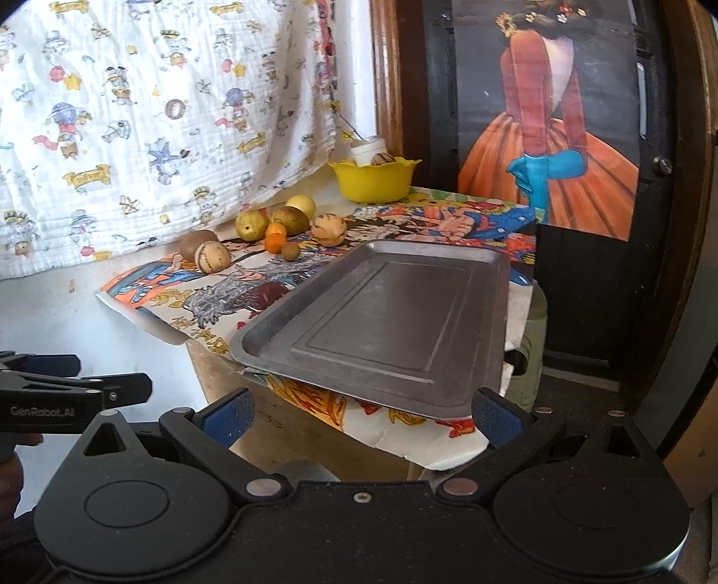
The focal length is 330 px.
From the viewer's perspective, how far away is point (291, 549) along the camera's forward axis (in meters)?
0.041

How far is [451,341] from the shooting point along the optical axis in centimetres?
26.5

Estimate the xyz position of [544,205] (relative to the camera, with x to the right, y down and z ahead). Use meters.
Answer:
(0.566, -0.322, 0.901)

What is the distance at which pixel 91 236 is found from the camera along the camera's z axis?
13.69 inches

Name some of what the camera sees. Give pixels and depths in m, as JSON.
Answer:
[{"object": "poster", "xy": [561, 135], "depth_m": 0.772}, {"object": "yellow bowl", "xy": [374, 180], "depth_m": 0.698}, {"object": "empty grey metal tray", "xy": [386, 322], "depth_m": 0.297}, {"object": "striped pale melon", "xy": [211, 256], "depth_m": 0.410}]

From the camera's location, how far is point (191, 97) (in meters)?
0.397

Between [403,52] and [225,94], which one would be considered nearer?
[225,94]

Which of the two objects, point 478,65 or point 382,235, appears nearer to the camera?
point 382,235

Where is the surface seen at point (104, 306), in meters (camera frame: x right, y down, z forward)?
(-0.394, -0.005, 0.402)

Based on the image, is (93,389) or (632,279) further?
(632,279)

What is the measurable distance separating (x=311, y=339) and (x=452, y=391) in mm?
125

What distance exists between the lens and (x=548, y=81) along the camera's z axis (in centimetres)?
70.7

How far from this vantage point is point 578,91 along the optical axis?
675 millimetres

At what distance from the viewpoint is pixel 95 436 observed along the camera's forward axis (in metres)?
0.061

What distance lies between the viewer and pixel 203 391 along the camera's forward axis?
24.15 inches

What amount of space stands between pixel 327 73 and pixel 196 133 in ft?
1.350

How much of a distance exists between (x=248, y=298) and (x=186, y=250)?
8.01 inches

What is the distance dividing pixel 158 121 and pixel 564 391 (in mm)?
1339
